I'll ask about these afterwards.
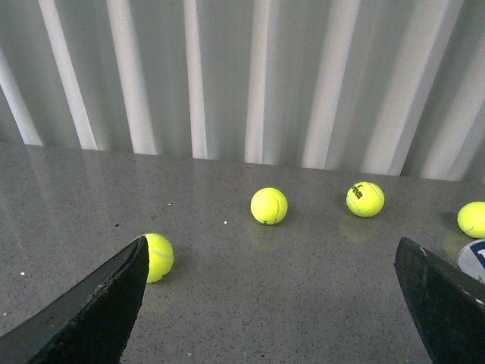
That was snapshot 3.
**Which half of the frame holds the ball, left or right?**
right

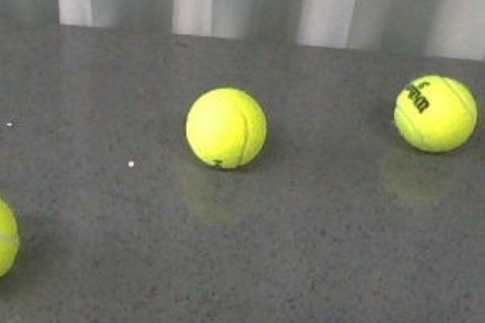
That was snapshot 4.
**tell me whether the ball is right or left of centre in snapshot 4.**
right

